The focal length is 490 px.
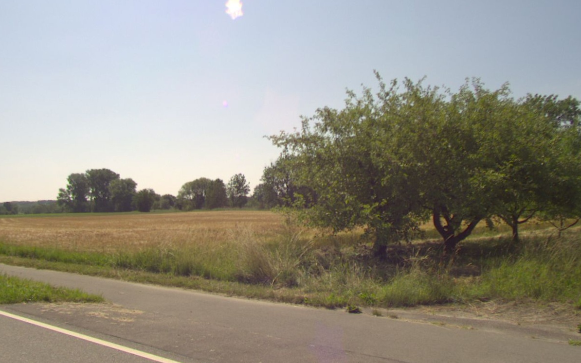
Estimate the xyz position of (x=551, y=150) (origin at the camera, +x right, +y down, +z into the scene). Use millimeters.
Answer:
(7474, -830, 14826)

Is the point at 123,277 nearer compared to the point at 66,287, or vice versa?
the point at 66,287

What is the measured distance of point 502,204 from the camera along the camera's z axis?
12.4m

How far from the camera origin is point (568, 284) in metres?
9.55

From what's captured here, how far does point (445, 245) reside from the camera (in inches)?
700

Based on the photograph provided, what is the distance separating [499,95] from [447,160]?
1.99 meters

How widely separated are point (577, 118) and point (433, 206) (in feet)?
34.4

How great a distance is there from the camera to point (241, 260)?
12.4 m

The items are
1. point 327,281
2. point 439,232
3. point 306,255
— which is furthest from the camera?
point 439,232

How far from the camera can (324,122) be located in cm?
1602

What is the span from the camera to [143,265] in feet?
43.4

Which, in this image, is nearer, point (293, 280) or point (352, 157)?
point (293, 280)

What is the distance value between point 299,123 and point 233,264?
13.9 ft

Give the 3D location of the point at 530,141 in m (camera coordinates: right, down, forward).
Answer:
(6.62, -1.07, 14.23)

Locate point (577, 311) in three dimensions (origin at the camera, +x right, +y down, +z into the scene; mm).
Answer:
(4570, 2036, 8137)

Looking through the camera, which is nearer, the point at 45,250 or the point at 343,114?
the point at 343,114

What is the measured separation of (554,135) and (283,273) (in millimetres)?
10838

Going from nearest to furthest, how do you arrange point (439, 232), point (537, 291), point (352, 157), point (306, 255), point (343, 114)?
point (537, 291), point (306, 255), point (352, 157), point (343, 114), point (439, 232)

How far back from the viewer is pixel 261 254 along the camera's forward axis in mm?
10916

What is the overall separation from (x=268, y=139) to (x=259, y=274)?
5695 millimetres

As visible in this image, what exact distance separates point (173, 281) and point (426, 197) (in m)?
6.75

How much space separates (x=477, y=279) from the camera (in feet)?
35.6

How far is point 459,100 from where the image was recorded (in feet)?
47.6
